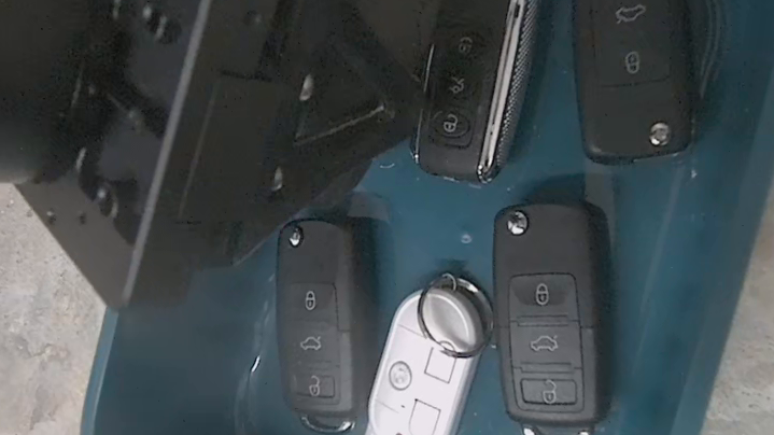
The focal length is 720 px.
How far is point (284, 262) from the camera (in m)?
0.25
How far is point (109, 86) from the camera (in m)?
0.14
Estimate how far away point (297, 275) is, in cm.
25.1
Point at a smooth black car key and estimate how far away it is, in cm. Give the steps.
Location: (324, 266)
Endpoints: (278, 327), (374, 323)
Apparent size = sqrt((374 - 278)^2 + (327 - 323)^2) = 96 px
Physical size: about 3.4 cm
Distance = focal length * physical size / apparent size = 720 * 3.4 / 96 = 25.5 cm
